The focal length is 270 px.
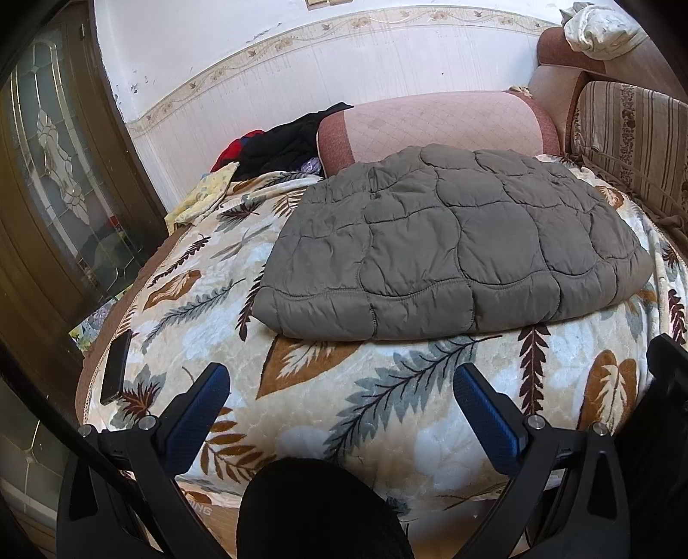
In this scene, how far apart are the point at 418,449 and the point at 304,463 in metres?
0.10

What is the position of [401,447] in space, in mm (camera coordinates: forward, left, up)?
(200, -52, -141)

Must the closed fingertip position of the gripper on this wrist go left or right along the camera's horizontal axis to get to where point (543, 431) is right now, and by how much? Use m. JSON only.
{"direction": "right", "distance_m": 0.062}

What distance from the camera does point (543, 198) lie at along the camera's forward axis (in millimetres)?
250

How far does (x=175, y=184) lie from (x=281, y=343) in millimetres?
1202

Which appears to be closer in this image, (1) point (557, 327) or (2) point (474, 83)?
(1) point (557, 327)

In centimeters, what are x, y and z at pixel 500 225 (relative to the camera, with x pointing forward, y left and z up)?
(23.5, -16.5, 6.5)

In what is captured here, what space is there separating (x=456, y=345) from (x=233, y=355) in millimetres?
269

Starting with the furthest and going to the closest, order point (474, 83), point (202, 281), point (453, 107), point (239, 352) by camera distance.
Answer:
1. point (474, 83)
2. point (453, 107)
3. point (202, 281)
4. point (239, 352)

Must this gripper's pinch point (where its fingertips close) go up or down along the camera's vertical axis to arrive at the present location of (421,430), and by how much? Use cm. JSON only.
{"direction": "down", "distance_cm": 9.2}

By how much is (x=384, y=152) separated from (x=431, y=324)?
59.6 cm

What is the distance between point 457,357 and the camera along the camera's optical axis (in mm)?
242

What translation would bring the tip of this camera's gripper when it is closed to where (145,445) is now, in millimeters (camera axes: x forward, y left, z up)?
(-80, 57, -11)

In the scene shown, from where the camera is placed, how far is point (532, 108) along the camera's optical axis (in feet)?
1.78

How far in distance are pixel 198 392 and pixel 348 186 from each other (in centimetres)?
36.2

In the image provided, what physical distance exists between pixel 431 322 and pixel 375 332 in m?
0.06

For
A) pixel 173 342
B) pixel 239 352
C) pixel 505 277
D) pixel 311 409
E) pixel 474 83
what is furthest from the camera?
pixel 474 83

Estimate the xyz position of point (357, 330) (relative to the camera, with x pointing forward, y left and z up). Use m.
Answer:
(0.255, -0.015, -0.041)

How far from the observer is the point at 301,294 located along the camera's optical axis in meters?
0.26

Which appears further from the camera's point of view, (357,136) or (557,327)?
(357,136)

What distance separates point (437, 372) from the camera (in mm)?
238

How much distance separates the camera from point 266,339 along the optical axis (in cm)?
32.1

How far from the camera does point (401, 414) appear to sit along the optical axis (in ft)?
0.72

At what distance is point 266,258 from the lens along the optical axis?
43.8 cm

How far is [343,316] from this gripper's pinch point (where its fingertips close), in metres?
0.12

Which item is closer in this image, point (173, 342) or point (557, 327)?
point (557, 327)

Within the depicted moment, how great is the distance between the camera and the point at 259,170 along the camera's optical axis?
31.12 inches
